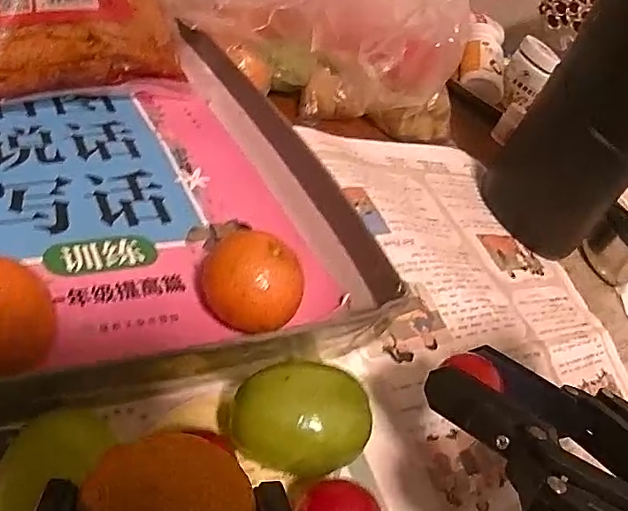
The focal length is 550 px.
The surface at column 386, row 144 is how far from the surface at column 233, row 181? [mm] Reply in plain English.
It comes to 177 mm.
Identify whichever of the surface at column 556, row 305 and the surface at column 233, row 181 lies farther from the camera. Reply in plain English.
That's the surface at column 556, row 305.
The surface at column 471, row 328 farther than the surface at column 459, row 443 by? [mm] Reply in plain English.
The surface at column 471, row 328 is farther by 61 mm.
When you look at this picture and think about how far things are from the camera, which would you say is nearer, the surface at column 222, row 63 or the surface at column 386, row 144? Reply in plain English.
Pretty sure it's the surface at column 222, row 63.
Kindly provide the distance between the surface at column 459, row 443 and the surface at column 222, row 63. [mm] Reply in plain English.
Roughly 275 mm.
